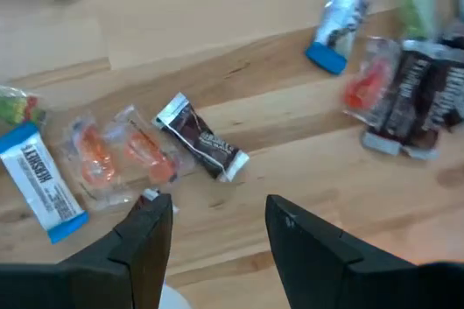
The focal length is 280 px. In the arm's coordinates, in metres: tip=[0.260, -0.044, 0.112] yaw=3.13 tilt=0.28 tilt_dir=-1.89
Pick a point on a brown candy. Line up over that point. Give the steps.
Brown candy: at (203, 143)
Spot straight below the gripper: (196, 170)
Gap right in the picture ≈ 0.005 m
Gap up in the picture ≈ 0.022 m
Picture right, in the arm's axes = (cos(yaw), sin(yaw)) = (cos(3.13), sin(3.13)) = (-1.000, 0.012)
Picture up, in the arm's axes = (-sin(yaw), cos(yaw)) = (-0.012, -1.000)
Move = gap right × picture right + gap up × picture up = 0.005 × (-1.000, 0.012) + 0.022 × (-0.012, -1.000) = (-0.005, -0.022) m
New position = tip + move = (0.260, -0.044) + (-0.005, -0.022) = (0.255, -0.066) m
Length of the move = √((-0.005)² + (-0.022)²) = 0.023 m
Lined up before moving (within 0.02 m)? 0.023 ≥ 0.02, so no
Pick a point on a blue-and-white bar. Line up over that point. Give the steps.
Blue-and-white bar: at (41, 179)
Spot straight below the gripper: (196, 170)
Gap right in the picture ≈ -0.119 m
Gap up in the picture ≈ -0.003 m
Picture right, in the arm's axes = (cos(yaw), sin(yaw)) = (cos(3.13), sin(3.13)) = (-1.000, 0.012)
Picture up, in the arm's axes = (-sin(yaw), cos(yaw)) = (-0.012, -1.000)
Move = gap right × picture right + gap up × picture up = -0.119 × (-1.000, 0.012) + (-0.003) × (-0.012, -1.000) = (0.119, 0.002) m
New position = tip + move = (0.260, -0.044) + (0.119, 0.002) = (0.379, -0.042) m
Length of the move = √(0.119² + 0.002²) = 0.119 m
Lined up before moving (within 0.02 m)? 0.119 ≥ 0.02, so no
